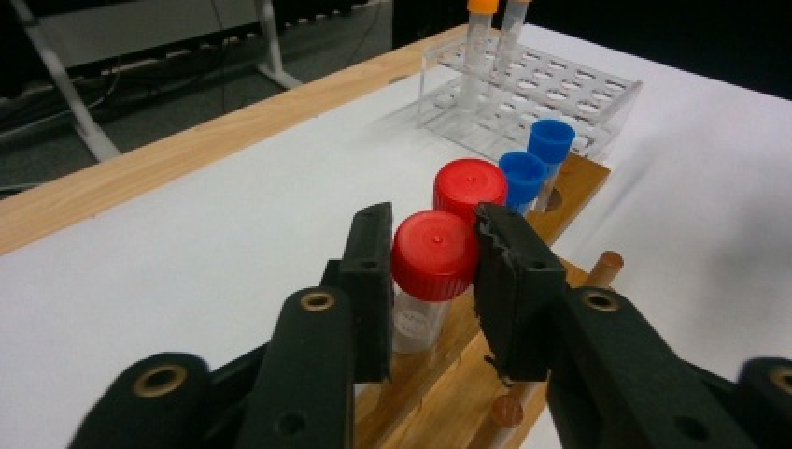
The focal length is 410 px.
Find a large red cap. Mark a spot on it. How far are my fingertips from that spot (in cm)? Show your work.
Where the fingertips would meet: pixel (430, 251), depth: about 11.4 cm
Large red cap: pixel (436, 246), depth: about 9.5 cm
Forward = object depth - fingertip depth = 9.5 - 11.4 = -1.9 cm
Right of the fingertips: about 0.0 cm
Down from the fingertips: about -0.3 cm
Straight-line distance = sqrt(forward^2 + right^2 + down^2) = sqrt((-1.9)^2 + 0.0^2 + (-0.3)^2) = 1.9 cm
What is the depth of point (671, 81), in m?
0.48
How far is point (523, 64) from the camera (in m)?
0.33
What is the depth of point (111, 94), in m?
1.66
